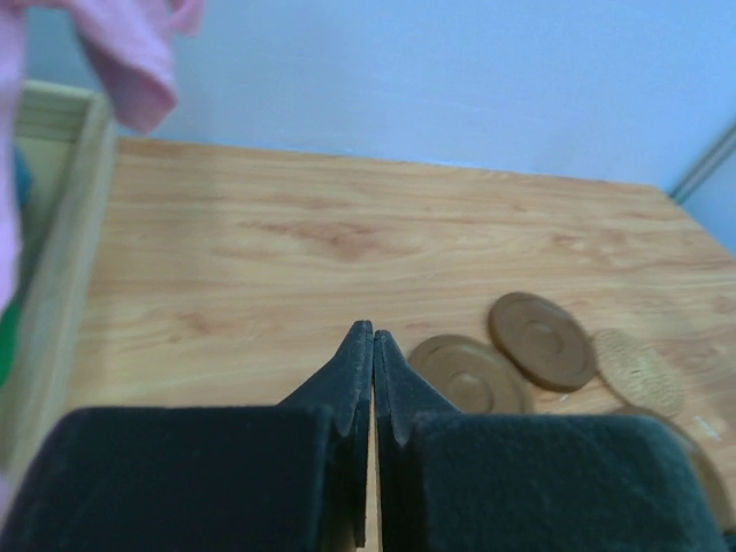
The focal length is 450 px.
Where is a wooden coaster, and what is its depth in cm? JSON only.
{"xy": [635, 370], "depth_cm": 43.8}
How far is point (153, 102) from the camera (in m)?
0.19
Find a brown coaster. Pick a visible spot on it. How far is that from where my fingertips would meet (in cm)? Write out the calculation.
Where the fingertips would meet: at (372, 336), depth ~ 14.9 cm
Brown coaster: at (537, 334), depth ~ 42.5 cm
Ahead = object depth - fingertip depth = 42.5 - 14.9 = 27.6 cm
Right of the fingertips ~ 15.5 cm
Down from the fingertips ~ 3.3 cm
Distance = sqrt(ahead**2 + right**2 + down**2) = sqrt(27.6**2 + 15.5**2 + 3.3**2) = 31.8 cm
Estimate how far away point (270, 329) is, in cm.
34.4
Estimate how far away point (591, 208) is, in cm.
67.1
